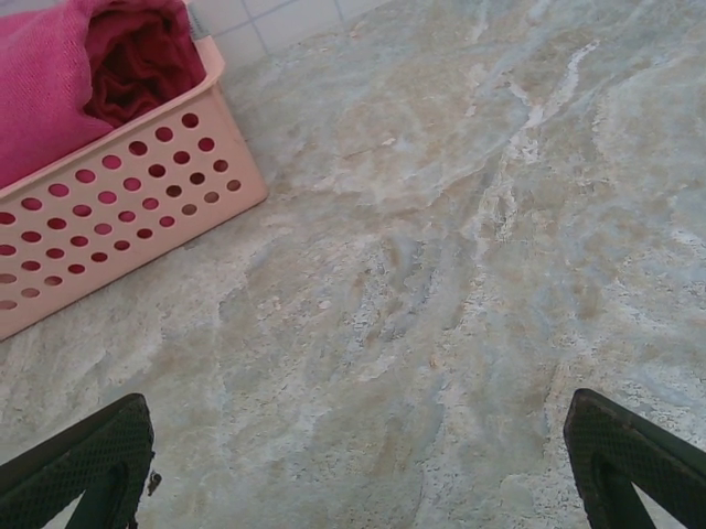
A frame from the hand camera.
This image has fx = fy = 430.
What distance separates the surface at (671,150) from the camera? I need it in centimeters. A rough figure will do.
approx. 20 cm

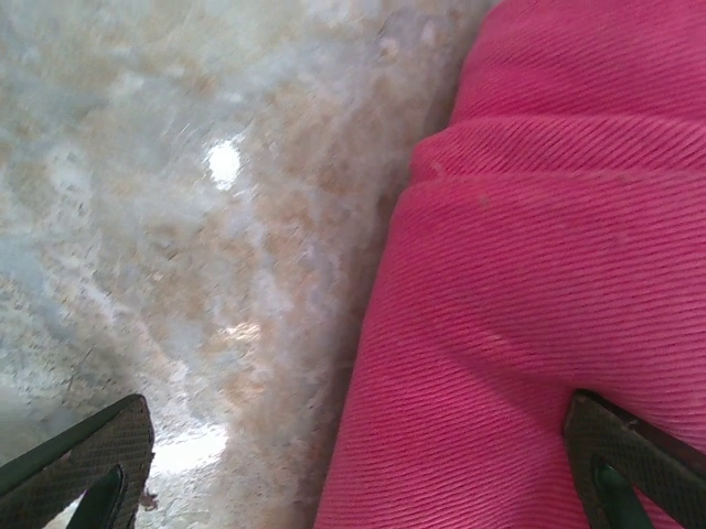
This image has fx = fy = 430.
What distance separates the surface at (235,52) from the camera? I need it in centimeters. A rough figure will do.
approx. 9 cm

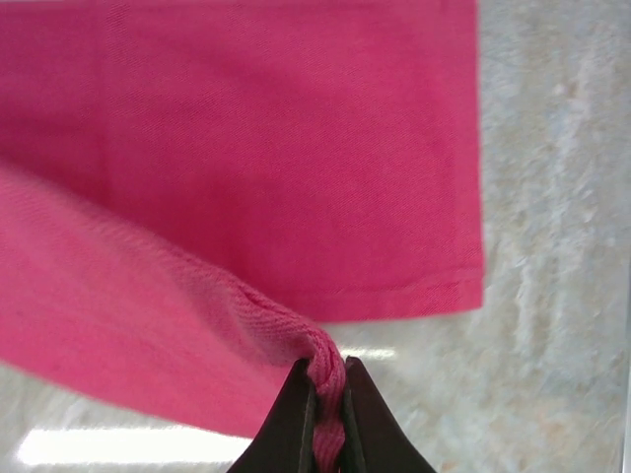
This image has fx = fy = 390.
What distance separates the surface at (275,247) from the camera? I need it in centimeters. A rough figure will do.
approx. 25 cm

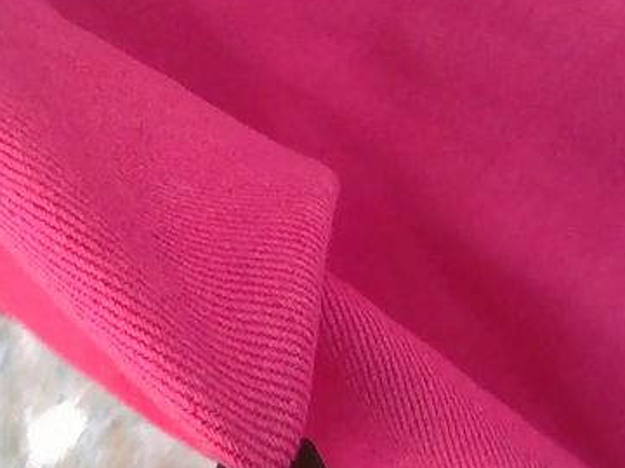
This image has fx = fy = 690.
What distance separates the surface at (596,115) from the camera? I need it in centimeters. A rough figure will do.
approx. 20 cm

